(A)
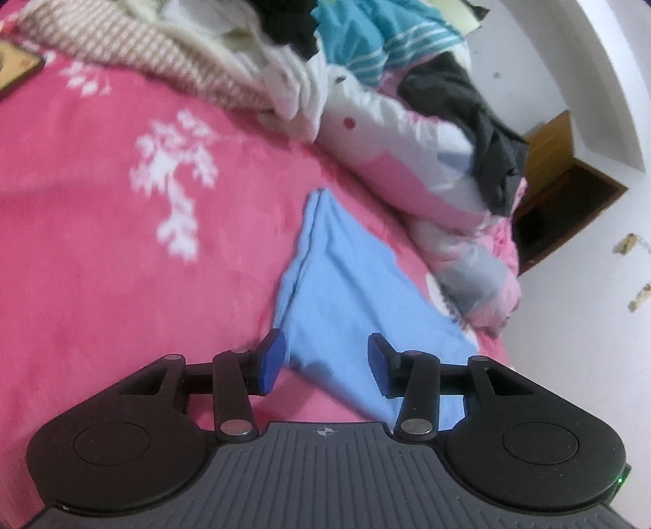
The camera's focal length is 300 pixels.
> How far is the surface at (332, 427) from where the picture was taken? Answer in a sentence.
The surface at (332, 427) sits 62 millimetres from the camera.
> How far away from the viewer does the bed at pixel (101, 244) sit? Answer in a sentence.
Looking through the camera, the bed at pixel (101, 244) is about 109 millimetres away.
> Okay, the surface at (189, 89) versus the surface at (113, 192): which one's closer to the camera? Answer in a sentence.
In the depth comparison of the surface at (189, 89) and the surface at (113, 192), the closer one is the surface at (113, 192).
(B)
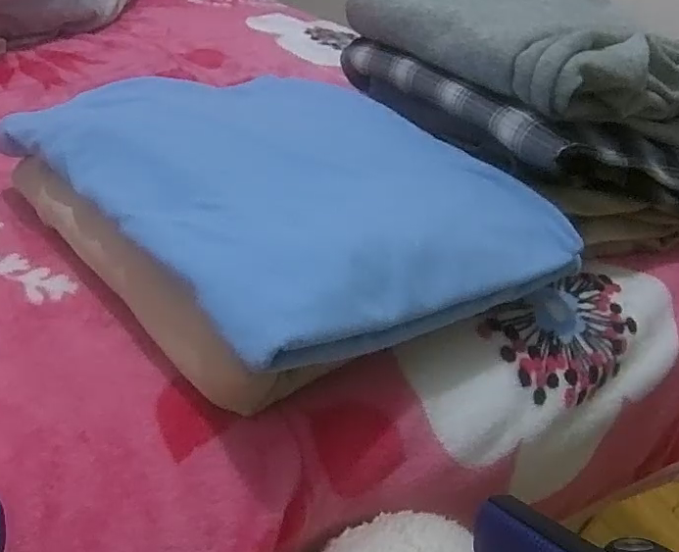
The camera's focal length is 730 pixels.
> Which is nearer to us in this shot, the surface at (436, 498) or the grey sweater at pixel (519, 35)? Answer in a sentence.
Of the surface at (436, 498) and the grey sweater at pixel (519, 35), the lower depth value goes to the surface at (436, 498).
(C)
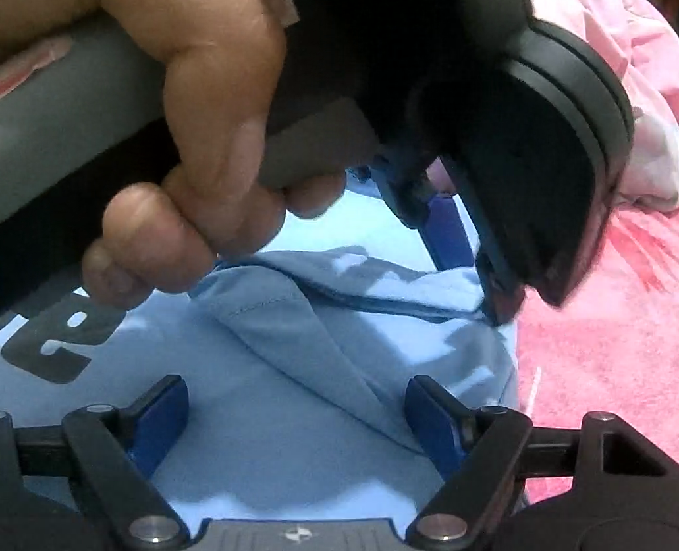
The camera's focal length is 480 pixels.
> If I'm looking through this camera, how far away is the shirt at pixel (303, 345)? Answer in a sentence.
The picture puts the shirt at pixel (303, 345) at a depth of 156 millimetres.
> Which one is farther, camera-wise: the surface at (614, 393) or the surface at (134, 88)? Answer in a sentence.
Of the surface at (614, 393) and the surface at (134, 88), the more remote from the camera is the surface at (614, 393).
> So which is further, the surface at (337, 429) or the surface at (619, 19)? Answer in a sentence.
Of the surface at (337, 429) and the surface at (619, 19), the camera is farther from the surface at (619, 19).
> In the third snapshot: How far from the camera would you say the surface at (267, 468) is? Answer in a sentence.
The scene depth at the surface at (267, 468) is 125 millimetres.
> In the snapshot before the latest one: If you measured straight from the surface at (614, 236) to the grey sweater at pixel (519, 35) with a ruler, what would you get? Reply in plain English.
Straight-line distance, the surface at (614, 236) to the grey sweater at pixel (519, 35): 153 millimetres.
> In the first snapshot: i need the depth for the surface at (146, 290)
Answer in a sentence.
The estimated depth of the surface at (146, 290) from the camera is 120 millimetres.
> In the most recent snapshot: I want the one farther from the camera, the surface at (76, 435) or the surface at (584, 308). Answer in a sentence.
Of the pair the surface at (76, 435) and the surface at (584, 308), the one farther out is the surface at (584, 308).
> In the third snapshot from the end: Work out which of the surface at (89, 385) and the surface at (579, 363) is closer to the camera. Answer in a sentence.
Between the surface at (579, 363) and the surface at (89, 385), the nearer to the camera turns out to be the surface at (89, 385).
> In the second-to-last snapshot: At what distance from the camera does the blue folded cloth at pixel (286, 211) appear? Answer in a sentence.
Looking through the camera, the blue folded cloth at pixel (286, 211) is about 338 millimetres away.
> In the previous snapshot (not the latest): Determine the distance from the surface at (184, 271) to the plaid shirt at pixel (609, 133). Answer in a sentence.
The segment joining the surface at (184, 271) and the plaid shirt at pixel (609, 133) has a length of 306 millimetres.
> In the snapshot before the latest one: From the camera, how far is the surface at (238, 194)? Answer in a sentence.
The surface at (238, 194) appears at a camera distance of 345 millimetres.
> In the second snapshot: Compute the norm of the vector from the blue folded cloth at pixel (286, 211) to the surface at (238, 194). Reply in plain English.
Straight-line distance, the blue folded cloth at pixel (286, 211) to the surface at (238, 194): 26 millimetres.
